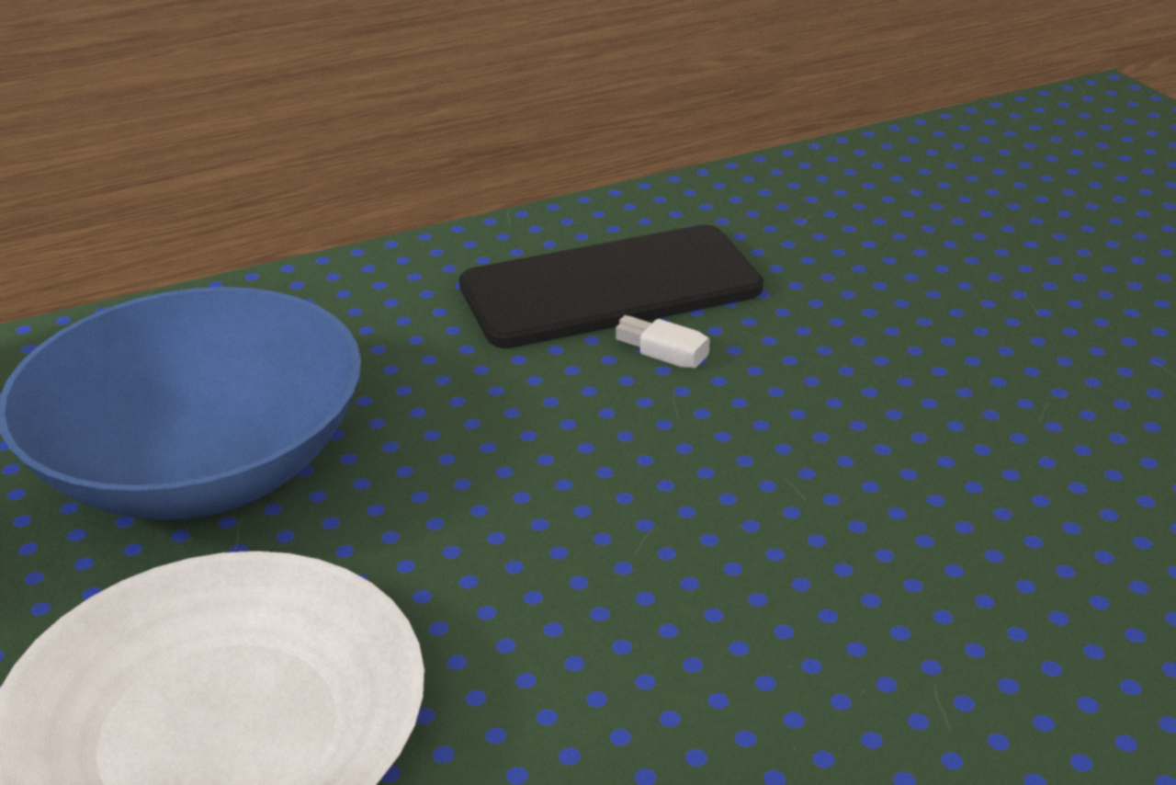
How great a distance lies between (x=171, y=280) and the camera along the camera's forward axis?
6.736 feet

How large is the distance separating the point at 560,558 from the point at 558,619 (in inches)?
1.31

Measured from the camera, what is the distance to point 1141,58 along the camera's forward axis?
8.693 ft

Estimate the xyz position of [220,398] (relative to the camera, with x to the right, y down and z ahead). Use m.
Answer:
(-0.163, 0.003, 0.638)

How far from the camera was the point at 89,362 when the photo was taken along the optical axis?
621 millimetres

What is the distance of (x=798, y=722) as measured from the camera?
485 millimetres

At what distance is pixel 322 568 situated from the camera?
0.522 metres

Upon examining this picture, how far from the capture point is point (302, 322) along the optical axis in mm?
630

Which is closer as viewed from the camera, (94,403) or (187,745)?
(187,745)

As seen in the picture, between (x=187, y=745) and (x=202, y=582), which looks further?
(x=202, y=582)

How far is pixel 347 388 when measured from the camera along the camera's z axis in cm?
57.5

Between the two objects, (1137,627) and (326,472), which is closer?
(1137,627)

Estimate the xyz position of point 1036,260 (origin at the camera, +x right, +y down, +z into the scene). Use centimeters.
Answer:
(23.0, -6.8, 73.4)

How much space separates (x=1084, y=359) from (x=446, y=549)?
310 millimetres

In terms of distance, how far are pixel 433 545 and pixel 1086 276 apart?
36.9 centimetres

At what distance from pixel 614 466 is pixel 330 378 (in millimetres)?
128

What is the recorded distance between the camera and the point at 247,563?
0.527 metres

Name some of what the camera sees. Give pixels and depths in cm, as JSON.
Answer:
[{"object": "bowl", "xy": [182, 401], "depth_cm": 63.5}, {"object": "phone", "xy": [607, 285], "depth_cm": 70.6}]
